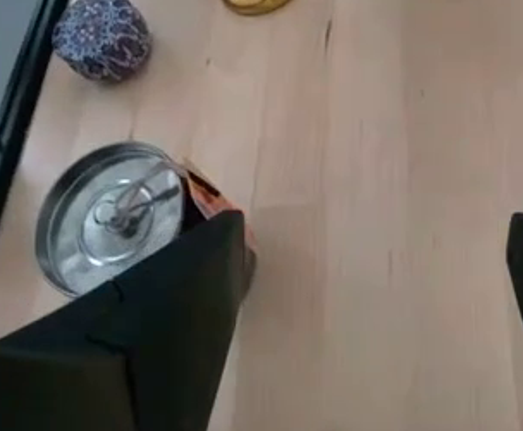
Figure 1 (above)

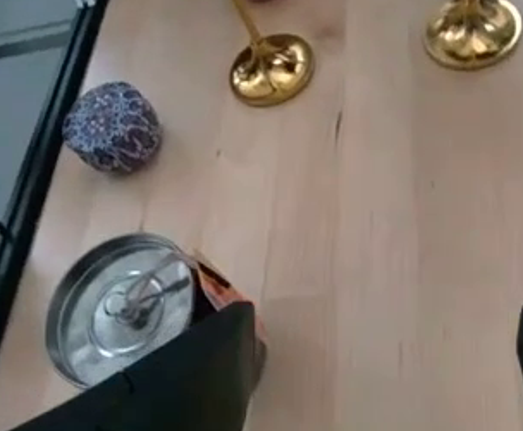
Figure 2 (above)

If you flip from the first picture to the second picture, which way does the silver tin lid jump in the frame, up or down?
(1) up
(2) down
(2)
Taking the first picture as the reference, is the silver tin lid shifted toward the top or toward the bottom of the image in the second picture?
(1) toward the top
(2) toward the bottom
(2)
